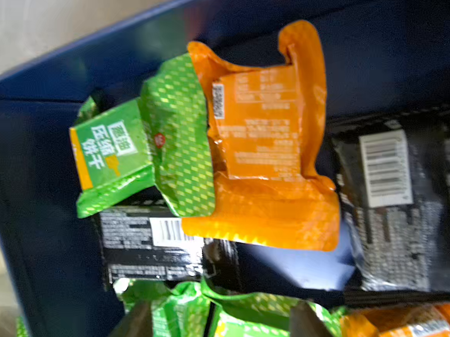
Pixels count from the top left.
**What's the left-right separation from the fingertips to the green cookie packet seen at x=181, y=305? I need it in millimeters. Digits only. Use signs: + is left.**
17

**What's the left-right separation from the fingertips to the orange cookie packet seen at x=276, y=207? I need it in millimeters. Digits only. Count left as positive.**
-27

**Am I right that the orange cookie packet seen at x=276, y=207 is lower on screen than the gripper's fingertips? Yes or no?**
no

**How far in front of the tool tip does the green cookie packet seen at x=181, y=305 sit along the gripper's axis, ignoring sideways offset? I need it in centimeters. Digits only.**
3

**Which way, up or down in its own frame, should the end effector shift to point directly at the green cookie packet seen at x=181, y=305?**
down

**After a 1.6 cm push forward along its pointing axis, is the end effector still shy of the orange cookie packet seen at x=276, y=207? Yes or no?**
yes

